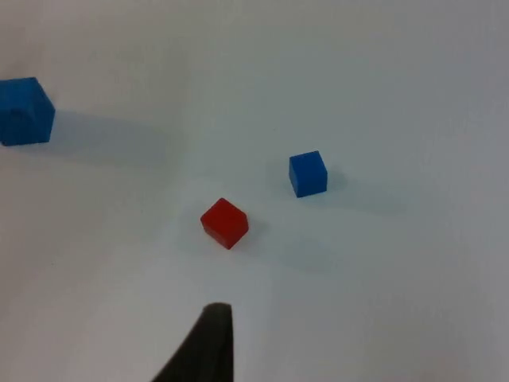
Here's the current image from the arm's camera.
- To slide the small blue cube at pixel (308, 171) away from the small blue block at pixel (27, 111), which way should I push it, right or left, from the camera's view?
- right
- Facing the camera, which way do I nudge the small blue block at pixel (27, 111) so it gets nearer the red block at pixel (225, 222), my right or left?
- left
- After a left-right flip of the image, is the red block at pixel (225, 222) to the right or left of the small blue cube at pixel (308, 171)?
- right
